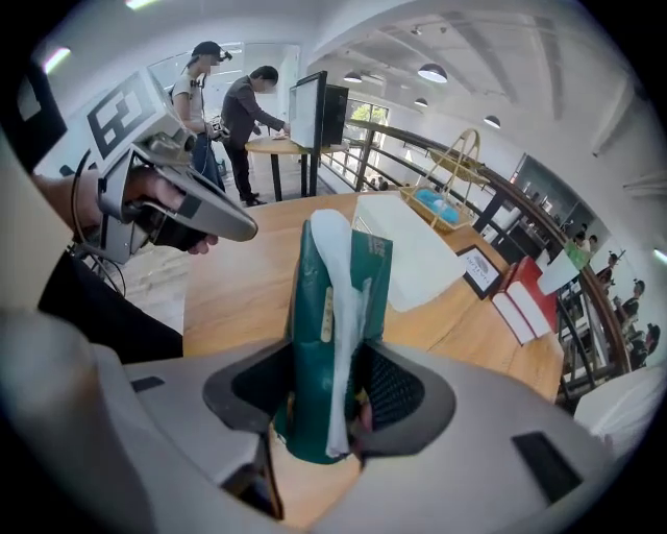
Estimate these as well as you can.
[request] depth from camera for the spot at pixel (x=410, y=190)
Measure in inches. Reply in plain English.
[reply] In this image, the depth of the spot at pixel (x=410, y=190) is roughly 22.1 in.
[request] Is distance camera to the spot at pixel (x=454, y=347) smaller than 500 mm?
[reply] yes
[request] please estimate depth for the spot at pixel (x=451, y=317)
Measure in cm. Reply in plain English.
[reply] Relative to the camera, the spot at pixel (x=451, y=317) sits at a depth of 28.4 cm.
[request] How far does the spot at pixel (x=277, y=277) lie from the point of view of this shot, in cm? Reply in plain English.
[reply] Seen from the camera, the spot at pixel (x=277, y=277) lies at a depth of 30.5 cm.
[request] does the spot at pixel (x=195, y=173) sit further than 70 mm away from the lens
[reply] yes
